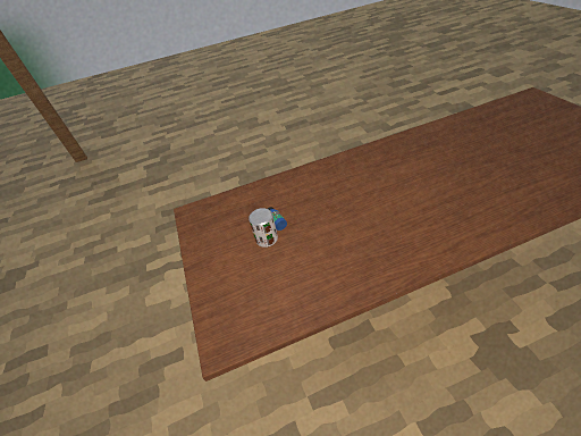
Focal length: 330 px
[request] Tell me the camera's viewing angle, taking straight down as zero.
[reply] Approx. 45°.
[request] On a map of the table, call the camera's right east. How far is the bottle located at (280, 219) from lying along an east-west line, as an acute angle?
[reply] Approx. 61°.
